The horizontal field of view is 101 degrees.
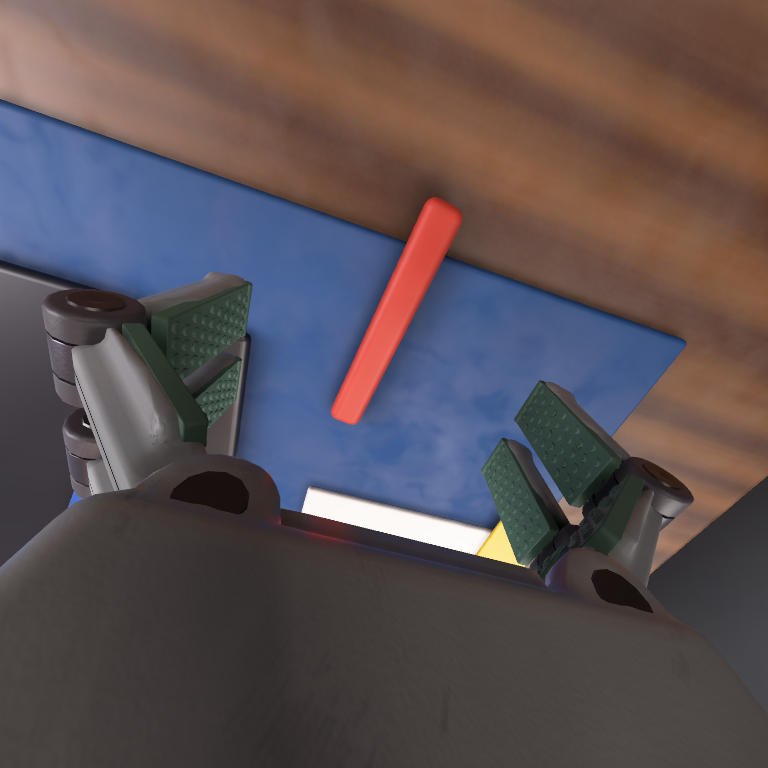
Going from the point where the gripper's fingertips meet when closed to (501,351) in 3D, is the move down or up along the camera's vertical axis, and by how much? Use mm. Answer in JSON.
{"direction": "up", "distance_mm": 24}

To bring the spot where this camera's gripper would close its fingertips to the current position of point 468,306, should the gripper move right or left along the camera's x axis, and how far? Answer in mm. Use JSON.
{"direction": "right", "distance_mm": 52}

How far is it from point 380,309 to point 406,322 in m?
0.017

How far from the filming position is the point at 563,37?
14.5cm

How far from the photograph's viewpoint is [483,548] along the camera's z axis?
0.942 ft

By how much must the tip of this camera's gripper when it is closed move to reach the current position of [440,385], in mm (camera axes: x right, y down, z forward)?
(40, -1, 92)

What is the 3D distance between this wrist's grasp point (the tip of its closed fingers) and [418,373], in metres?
0.092

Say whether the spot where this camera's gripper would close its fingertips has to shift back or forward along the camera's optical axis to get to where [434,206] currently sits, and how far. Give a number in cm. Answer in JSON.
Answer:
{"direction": "forward", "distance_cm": 3.2}

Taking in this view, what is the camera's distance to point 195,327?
82 mm

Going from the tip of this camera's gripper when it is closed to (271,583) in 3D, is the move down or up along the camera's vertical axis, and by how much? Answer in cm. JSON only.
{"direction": "down", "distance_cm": 1.6}

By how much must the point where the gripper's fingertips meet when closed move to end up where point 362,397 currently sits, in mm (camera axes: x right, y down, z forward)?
(-14, 7, 84)

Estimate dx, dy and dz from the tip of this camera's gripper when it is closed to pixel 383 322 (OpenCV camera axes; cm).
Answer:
(0.0, -3.9, 6.0)

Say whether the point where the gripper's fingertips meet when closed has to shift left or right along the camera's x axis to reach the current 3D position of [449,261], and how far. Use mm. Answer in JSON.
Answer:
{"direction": "right", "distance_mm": 38}

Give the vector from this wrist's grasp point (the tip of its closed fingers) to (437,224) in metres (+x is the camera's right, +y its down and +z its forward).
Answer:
(0.028, -0.085, 0.035)

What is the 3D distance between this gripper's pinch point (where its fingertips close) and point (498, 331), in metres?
0.109

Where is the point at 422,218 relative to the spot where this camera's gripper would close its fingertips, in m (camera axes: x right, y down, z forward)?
(0.020, -0.088, 0.035)

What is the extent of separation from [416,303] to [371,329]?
0.031m

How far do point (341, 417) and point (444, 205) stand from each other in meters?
0.142

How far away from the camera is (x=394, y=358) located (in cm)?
21.2

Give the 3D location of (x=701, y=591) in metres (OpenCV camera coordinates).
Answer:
(0.951, 0.622, 0.951)
